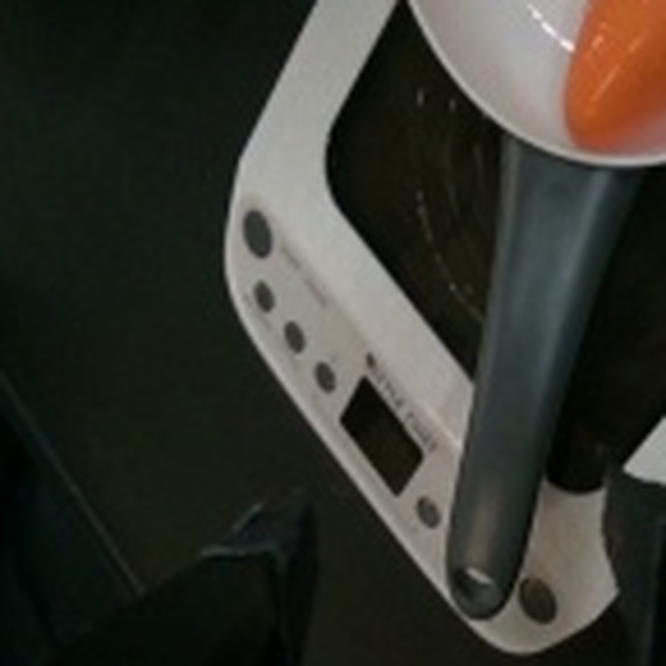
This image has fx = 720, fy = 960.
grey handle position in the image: column 544, row 310
